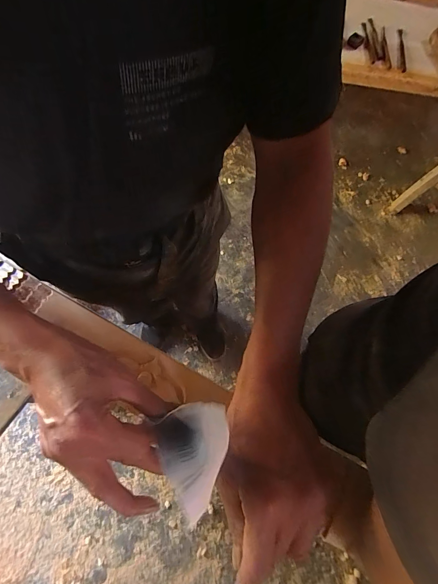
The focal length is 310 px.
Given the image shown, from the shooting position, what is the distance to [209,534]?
1.166 meters

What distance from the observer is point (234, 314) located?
1.472m

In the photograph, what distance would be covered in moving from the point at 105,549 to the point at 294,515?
131.6 centimetres

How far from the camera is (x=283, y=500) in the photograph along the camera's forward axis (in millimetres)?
214

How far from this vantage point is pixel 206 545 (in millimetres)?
1154

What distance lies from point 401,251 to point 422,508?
5.694 ft

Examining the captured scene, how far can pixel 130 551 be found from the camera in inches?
44.87

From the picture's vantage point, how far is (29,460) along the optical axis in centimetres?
123.6

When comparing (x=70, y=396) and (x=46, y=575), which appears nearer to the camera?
(x=70, y=396)

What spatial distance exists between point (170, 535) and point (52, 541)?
443 mm

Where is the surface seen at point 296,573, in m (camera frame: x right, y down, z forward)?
(0.293, 1.064, 1.157)

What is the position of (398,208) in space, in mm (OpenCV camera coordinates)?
(1016, -469, 1781)

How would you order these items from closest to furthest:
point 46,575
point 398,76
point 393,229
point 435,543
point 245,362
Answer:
point 435,543
point 245,362
point 46,575
point 398,76
point 393,229

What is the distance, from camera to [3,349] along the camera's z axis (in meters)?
0.267

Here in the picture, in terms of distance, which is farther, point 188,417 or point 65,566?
point 65,566

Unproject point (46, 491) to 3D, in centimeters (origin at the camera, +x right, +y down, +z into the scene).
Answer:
(-67.3, 78.3, 119.6)

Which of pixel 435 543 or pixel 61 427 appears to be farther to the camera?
pixel 61 427

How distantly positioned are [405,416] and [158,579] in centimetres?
138.4

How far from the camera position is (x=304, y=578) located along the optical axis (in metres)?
1.146

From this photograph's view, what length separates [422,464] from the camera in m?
0.178

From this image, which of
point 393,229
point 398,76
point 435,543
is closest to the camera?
point 435,543

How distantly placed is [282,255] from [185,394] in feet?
0.560

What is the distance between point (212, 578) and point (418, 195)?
206.3cm
